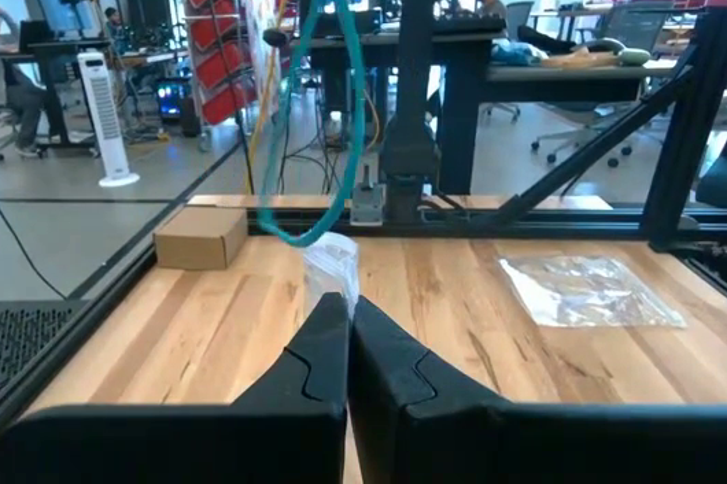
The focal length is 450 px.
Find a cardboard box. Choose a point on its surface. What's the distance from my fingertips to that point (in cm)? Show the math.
Where the fingertips would meet: at (345, 318), depth ≈ 11.0 cm
Cardboard box: at (200, 237), depth ≈ 60.8 cm
Ahead = object depth - fingertip depth = 60.8 - 11.0 = 49.8 cm
Right of the fingertips ≈ -15.1 cm
Down from the fingertips ≈ -2.3 cm
Straight-line distance = sqrt(ahead^2 + right^2 + down^2) = sqrt(49.8^2 + (-15.1)^2 + (-2.3)^2) = 52.1 cm
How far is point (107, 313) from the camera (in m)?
0.535
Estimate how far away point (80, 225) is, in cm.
265.0
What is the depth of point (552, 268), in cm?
58.1
